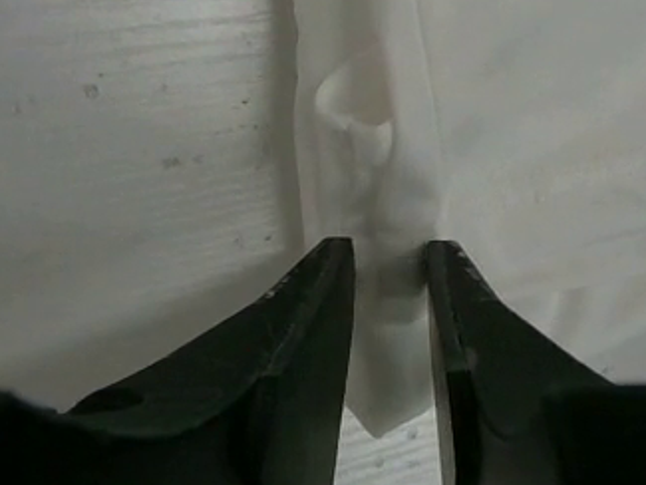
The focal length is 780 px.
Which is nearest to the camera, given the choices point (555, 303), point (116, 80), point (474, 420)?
point (474, 420)

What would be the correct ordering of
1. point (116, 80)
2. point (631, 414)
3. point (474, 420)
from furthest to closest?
1. point (116, 80)
2. point (474, 420)
3. point (631, 414)

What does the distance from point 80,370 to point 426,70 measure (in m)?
0.088

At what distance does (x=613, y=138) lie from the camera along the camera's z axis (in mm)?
182

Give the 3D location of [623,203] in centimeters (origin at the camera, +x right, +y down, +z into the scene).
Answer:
(7.5, -0.9, 18.6)

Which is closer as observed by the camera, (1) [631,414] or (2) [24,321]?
(1) [631,414]

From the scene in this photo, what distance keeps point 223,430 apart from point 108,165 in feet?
0.313

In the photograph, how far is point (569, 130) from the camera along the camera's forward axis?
178 millimetres

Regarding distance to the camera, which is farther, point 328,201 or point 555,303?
point 555,303

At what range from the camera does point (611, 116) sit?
0.181m

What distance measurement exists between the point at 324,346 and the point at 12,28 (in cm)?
8.2

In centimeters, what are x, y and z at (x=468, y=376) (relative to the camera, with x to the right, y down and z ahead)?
(1.6, 1.4, 8.4)

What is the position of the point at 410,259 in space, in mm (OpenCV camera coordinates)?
(17, 3, 153)

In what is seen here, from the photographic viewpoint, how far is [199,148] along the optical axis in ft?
0.518

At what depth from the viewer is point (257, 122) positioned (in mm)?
161

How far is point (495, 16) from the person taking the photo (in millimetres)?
165

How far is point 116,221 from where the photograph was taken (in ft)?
0.509

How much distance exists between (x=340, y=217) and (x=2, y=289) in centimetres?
6.4

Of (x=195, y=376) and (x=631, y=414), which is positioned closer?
(x=631, y=414)

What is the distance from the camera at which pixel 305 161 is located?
0.526 feet

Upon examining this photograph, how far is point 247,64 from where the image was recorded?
159 millimetres

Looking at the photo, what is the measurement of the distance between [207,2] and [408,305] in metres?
0.073

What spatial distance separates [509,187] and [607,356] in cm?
5.5
